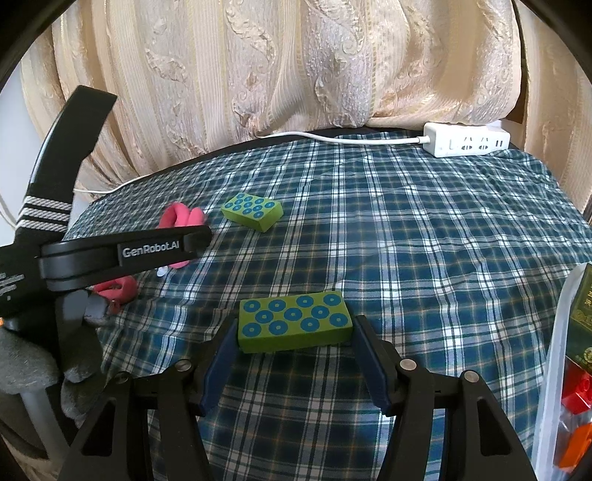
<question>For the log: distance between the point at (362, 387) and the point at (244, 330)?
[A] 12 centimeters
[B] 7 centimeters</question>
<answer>B</answer>
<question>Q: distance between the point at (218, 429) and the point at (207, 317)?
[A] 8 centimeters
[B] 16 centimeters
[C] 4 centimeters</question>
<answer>A</answer>
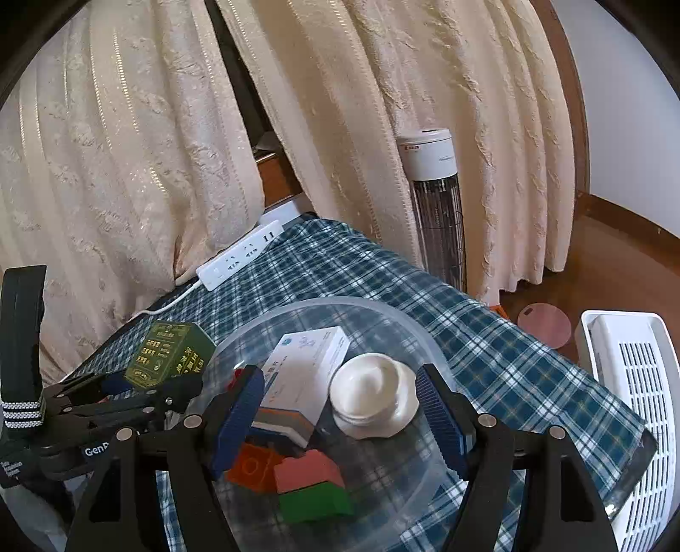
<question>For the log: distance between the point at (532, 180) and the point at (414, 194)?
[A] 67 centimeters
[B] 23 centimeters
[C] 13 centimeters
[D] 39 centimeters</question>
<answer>A</answer>
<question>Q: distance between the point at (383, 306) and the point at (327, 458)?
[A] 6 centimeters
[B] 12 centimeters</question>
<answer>B</answer>
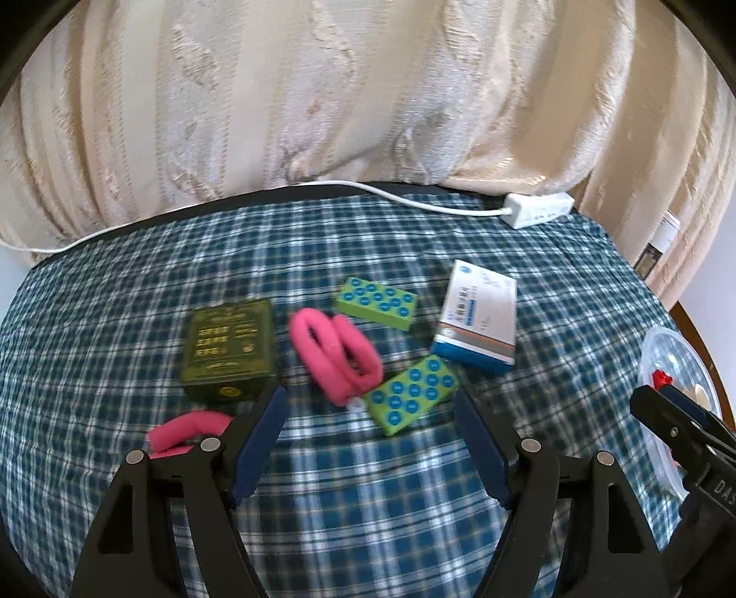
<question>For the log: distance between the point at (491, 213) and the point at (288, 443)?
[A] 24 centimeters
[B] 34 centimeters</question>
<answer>B</answer>
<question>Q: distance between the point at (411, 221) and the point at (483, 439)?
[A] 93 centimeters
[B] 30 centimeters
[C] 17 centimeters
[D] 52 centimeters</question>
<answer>B</answer>
